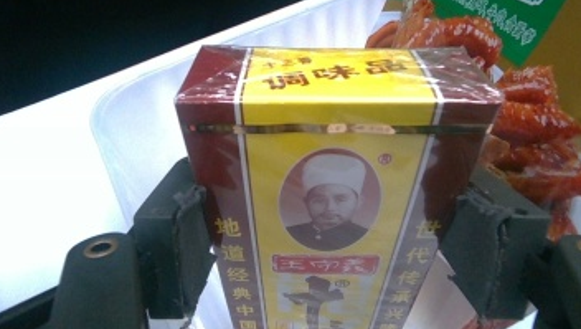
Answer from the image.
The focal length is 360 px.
<question>Figure out whether the spot at pixel (241, 230) or the translucent plastic tub located at (118, 124) is nearer the camera.</question>
<answer>The spot at pixel (241, 230).</answer>
<question>How far off is the seasoning box located at (329, 207) from whoever took this picture?</question>
<answer>0.075 metres.</answer>
<question>between the spot at pixel (405, 114) and the spot at pixel (235, 276) which is further from camera</question>
<answer>The spot at pixel (235, 276).</answer>
<question>ok so the spot at pixel (48, 172) and the spot at pixel (250, 61), which one is further away from the camera in this shot</question>
<answer>The spot at pixel (48, 172).</answer>
